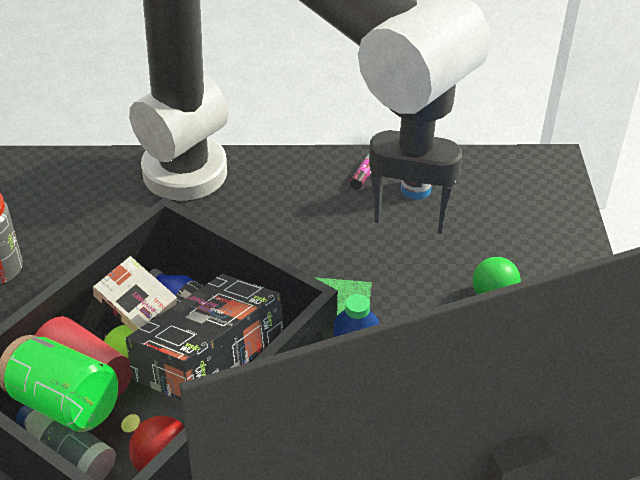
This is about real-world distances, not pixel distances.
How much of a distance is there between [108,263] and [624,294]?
2.445 ft

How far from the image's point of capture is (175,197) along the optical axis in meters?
1.603

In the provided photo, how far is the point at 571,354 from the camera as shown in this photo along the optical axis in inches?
34.93

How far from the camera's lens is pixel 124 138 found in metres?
2.791

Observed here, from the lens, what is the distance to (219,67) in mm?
3039

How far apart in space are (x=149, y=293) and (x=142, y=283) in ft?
0.057

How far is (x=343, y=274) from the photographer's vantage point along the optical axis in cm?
149.8

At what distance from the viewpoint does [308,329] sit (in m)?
1.286

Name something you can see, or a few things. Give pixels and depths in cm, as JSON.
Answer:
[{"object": "bottle", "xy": [69, 443], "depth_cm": 121.8}, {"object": "box", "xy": [205, 334], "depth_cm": 119.6}]

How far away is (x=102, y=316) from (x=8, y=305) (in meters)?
0.146

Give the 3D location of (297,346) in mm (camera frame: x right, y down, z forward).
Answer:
(-28, 133, 1281)

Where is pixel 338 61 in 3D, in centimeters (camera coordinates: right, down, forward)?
(5.5, -53.5, 306.7)

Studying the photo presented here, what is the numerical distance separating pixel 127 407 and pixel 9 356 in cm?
18.2

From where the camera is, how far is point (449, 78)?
3.664ft

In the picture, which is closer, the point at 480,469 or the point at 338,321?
the point at 480,469

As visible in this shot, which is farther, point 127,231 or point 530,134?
point 530,134

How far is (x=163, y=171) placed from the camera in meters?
1.609

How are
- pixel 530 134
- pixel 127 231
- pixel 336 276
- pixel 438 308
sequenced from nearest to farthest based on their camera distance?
1. pixel 438 308
2. pixel 127 231
3. pixel 336 276
4. pixel 530 134
